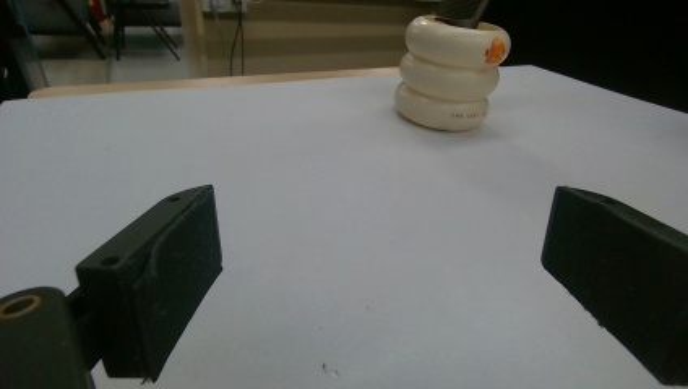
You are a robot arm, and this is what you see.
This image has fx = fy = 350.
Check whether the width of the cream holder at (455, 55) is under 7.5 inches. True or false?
true

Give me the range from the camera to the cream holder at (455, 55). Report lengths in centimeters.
32.4 centimeters

